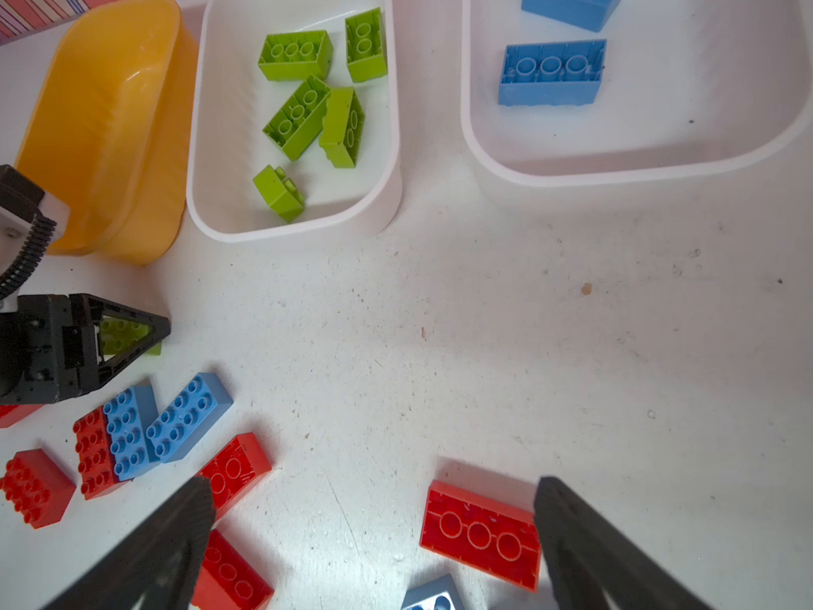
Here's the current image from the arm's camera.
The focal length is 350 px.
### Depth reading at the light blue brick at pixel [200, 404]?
I'd say 0.271 metres.

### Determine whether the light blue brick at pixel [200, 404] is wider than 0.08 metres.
nope

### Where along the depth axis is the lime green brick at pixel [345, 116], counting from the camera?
Estimated at 0.271 metres.

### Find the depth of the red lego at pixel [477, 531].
Close to 0.200 metres.

